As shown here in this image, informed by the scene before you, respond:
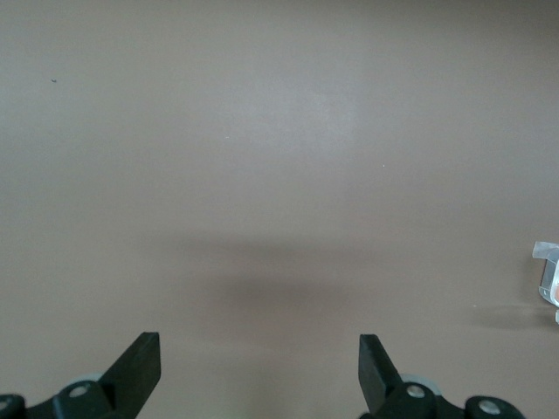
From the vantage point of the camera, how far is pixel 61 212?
0.606m

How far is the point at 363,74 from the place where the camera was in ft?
1.850

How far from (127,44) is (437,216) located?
0.606m

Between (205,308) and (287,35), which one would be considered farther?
(205,308)

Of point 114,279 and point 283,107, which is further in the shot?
point 114,279

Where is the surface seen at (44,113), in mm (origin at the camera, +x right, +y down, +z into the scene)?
(-414, -175, 584)

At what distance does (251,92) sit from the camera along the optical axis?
0.571 m

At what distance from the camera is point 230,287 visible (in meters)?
0.617

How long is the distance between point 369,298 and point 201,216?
0.338 meters

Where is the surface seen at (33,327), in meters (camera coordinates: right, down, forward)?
(-0.471, 0.217, 0.635)

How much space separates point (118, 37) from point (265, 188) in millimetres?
355

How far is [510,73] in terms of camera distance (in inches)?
21.99

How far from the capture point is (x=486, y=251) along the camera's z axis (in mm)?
599

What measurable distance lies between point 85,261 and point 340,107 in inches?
21.01

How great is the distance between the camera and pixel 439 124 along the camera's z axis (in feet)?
1.875

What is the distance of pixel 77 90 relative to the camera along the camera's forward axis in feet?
1.895

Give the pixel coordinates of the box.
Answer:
[547,278]
